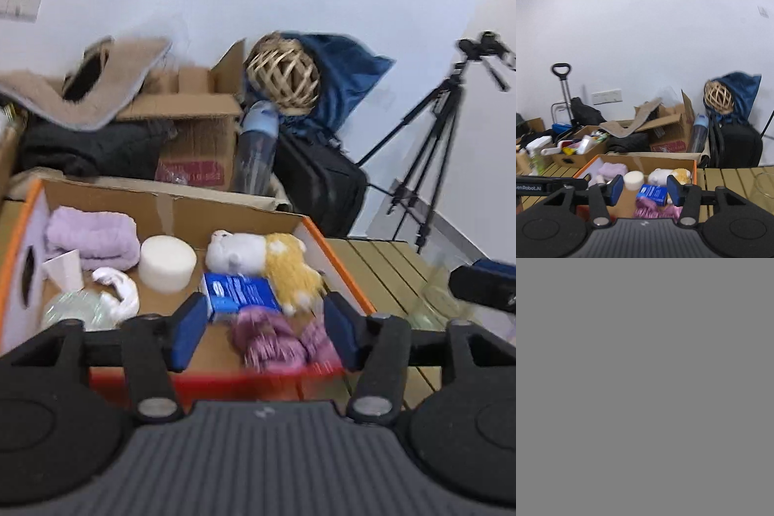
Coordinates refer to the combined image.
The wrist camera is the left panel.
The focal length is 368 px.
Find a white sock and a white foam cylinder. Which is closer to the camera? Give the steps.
White sock: pixel (120, 288), depth ≈ 31.8 cm
White foam cylinder: pixel (167, 264), depth ≈ 35.9 cm
Compare the depths: 31.8 < 35.9
Closer to the camera: white sock
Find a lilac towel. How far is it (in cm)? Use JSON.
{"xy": [93, 239], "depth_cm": 33.7}
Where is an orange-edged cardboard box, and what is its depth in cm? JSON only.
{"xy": [19, 244], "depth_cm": 25.1}
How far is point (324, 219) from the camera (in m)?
0.592
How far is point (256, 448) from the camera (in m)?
0.049
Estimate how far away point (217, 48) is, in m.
0.920
